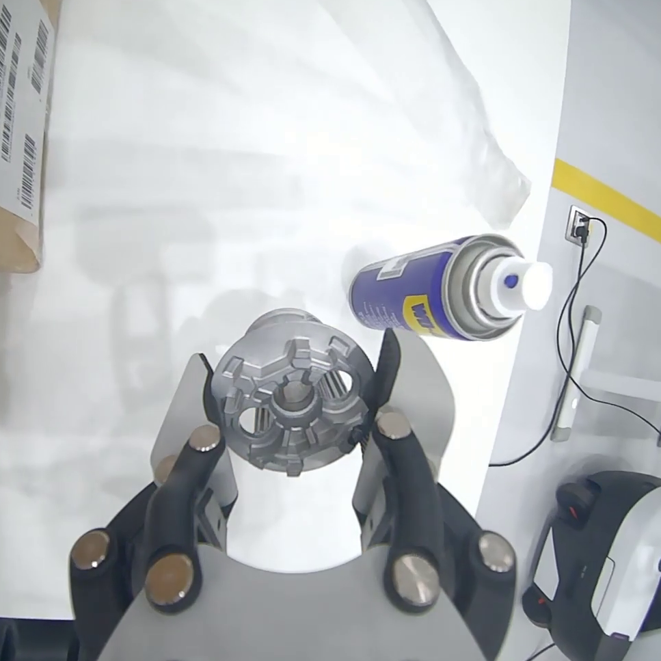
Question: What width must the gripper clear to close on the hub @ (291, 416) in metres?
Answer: 0.052

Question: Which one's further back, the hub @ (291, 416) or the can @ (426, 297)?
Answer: can

